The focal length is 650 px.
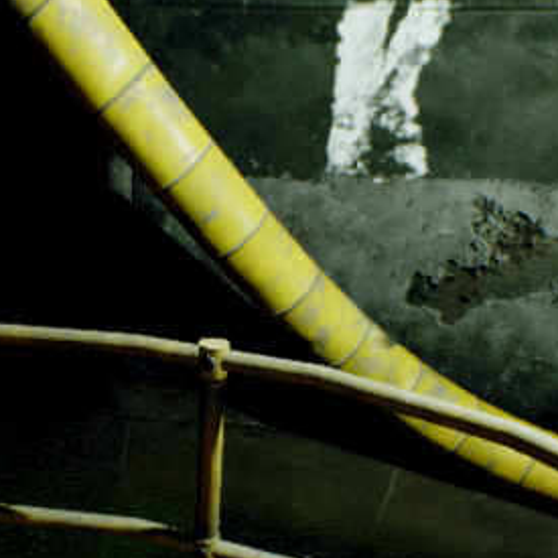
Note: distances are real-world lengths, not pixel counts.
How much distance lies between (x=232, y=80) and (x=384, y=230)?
1366 mm

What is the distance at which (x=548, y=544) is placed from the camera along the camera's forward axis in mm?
3984

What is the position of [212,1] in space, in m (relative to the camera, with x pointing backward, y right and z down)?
(-4.17, -0.43, -1.59)

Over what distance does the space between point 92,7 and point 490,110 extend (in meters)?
2.34

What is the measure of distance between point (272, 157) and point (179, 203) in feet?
3.75

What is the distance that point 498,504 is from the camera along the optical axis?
4.25 metres

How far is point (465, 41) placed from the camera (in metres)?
4.11

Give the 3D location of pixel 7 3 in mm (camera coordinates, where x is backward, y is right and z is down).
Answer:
(-3052, -1240, -1205)

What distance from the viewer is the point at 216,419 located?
1.41 m

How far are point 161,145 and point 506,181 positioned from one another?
7.07 ft

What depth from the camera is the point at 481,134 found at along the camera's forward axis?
13.9ft

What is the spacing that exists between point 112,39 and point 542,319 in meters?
3.03

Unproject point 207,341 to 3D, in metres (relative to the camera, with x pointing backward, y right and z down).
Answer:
(-1.40, -0.16, 0.14)

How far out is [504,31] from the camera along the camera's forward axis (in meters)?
4.05

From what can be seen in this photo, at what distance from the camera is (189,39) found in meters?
4.25

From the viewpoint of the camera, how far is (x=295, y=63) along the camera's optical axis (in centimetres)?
429

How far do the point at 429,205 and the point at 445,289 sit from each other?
21.9 inches

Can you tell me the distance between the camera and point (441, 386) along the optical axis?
411 centimetres
